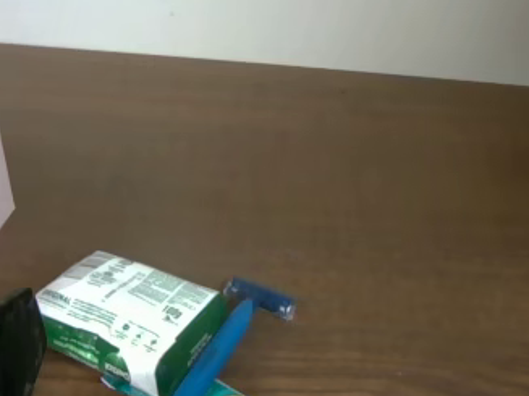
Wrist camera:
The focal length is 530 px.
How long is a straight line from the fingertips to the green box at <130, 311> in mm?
184 mm, roughly.
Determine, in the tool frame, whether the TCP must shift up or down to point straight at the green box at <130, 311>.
You'd move down.
